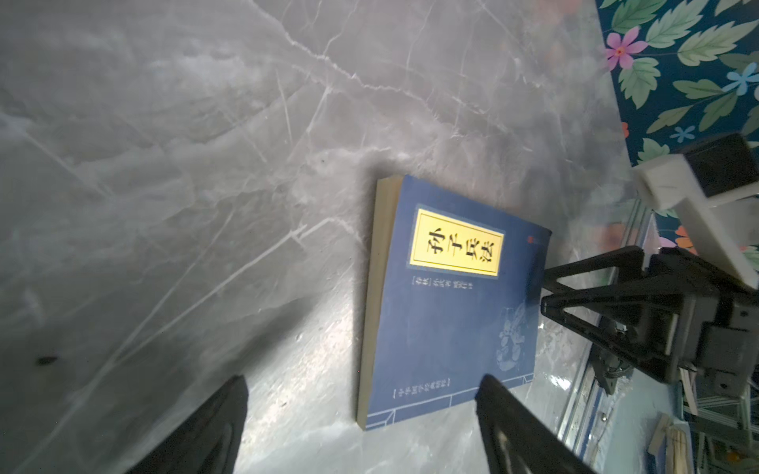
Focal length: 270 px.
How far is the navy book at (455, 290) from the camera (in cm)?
17.0
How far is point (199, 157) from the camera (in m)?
0.110
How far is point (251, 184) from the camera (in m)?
0.121
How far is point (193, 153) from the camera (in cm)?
10.9
